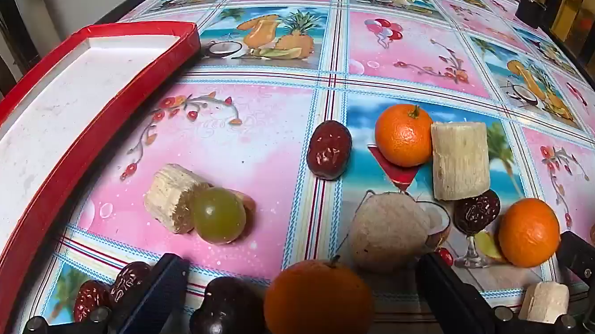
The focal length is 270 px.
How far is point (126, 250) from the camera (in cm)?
11.4
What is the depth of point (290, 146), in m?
0.150
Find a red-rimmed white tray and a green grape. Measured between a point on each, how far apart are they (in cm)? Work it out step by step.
Red-rimmed white tray: at (91, 60), depth ≈ 21.8 cm
Green grape: at (217, 208), depth ≈ 10.4 cm
Difference across the image ≈ 24.5 cm
Depth difference = 21.8 - 10.4 = 11.4 cm
Distance = √(difference across the image² + depth difference²) = √(24.5² + 11.4²) = 27.0 cm
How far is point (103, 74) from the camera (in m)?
0.197
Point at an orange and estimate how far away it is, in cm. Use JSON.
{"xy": [402, 133], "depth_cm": 12.7}
